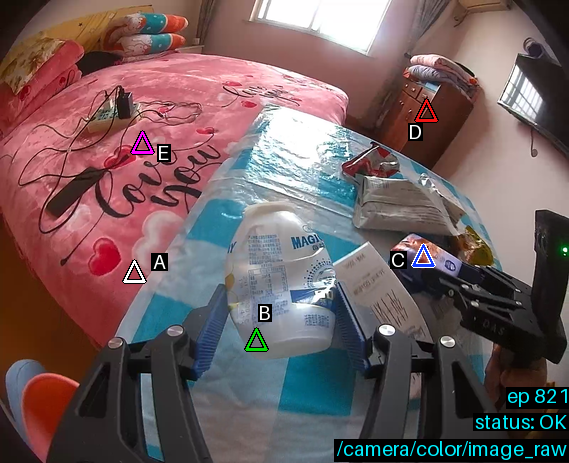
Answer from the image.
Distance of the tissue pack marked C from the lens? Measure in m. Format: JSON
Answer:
{"estimate_m": 0.18}
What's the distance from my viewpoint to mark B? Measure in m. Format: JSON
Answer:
{"estimate_m": 0.09}
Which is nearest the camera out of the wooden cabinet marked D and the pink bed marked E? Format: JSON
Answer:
{"estimate": "pink bed"}
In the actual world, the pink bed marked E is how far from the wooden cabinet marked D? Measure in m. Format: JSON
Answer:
{"estimate_m": 1.61}
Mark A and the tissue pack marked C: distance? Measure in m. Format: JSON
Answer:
{"estimate_m": 0.32}
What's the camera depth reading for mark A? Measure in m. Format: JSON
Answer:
{"estimate_m": 0.22}
